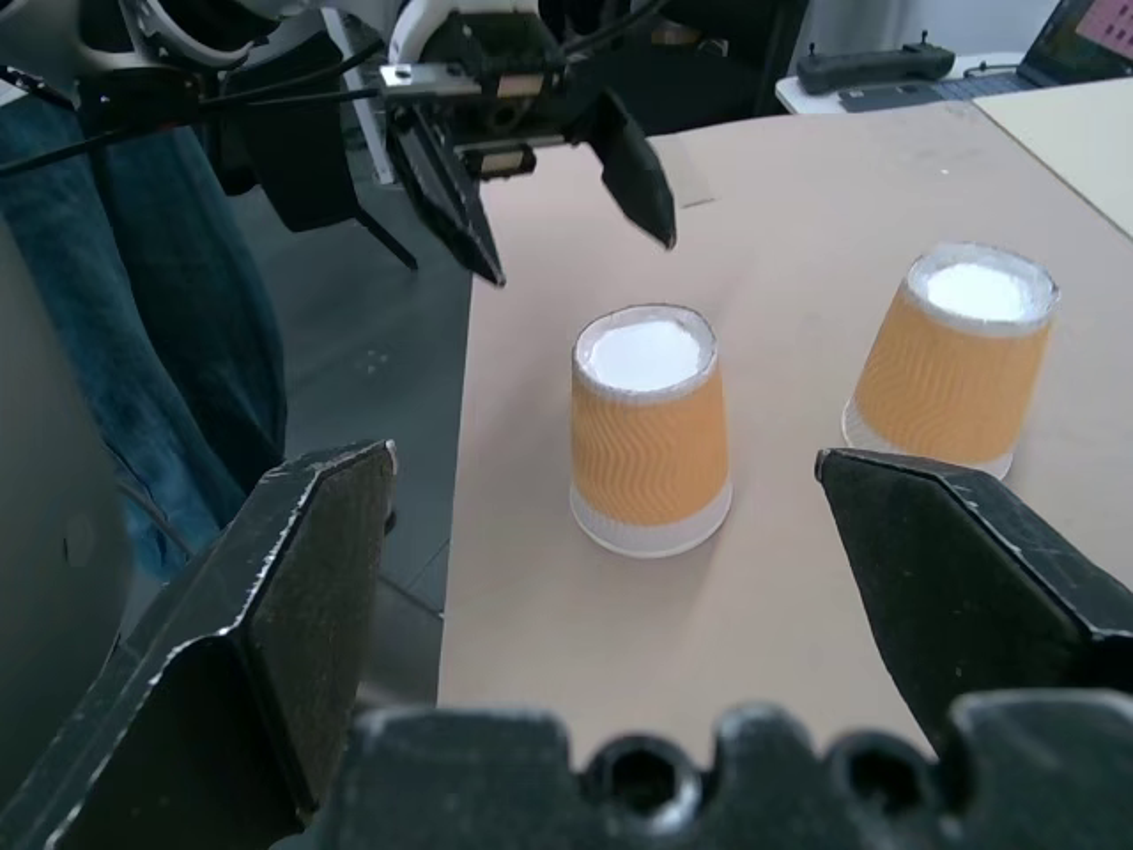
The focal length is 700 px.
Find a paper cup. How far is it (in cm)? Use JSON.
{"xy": [650, 487], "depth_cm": 27.1}
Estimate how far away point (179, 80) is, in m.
0.315
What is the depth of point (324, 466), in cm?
7.9
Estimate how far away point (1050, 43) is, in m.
0.908
